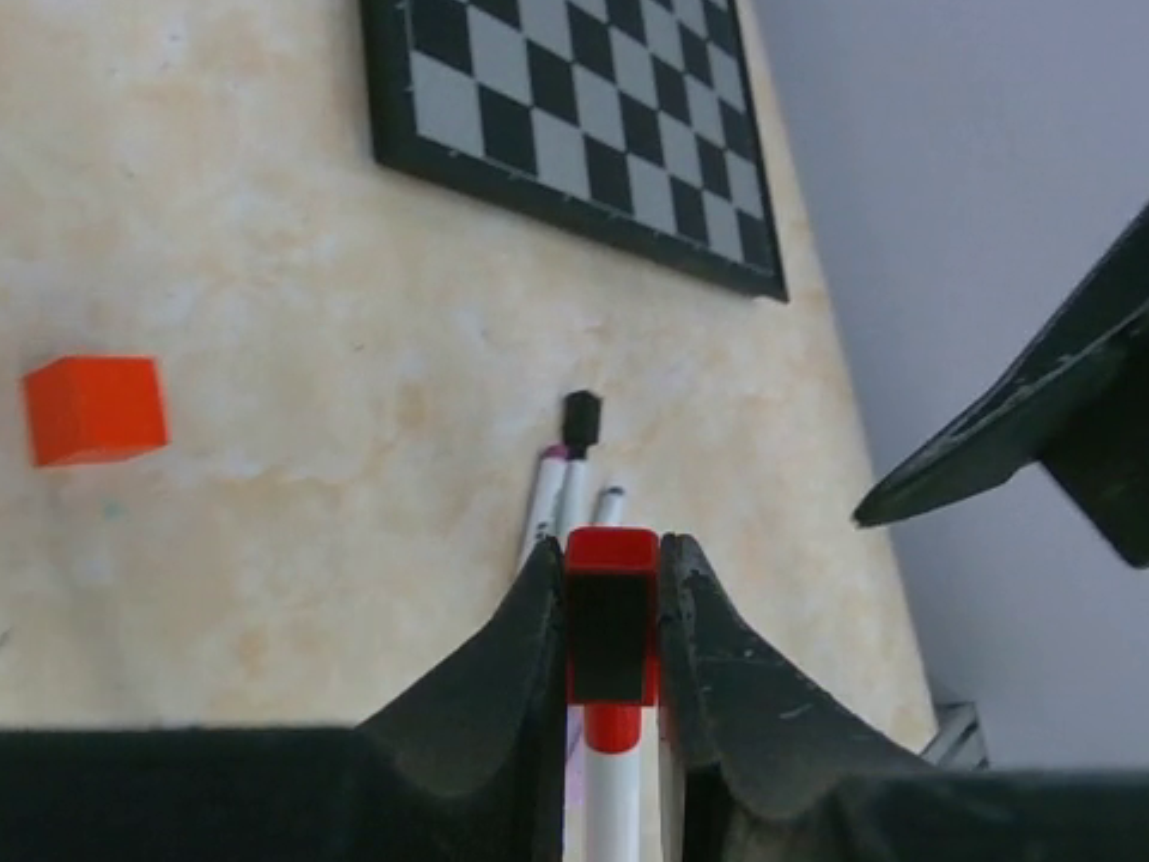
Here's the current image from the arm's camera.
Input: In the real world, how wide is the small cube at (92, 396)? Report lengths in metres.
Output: A grasp on the small cube at (92, 396) requires a jaw opening of about 0.033 metres.
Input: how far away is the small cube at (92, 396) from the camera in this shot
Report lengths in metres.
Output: The range from the camera to the small cube at (92, 396) is 0.265 metres.
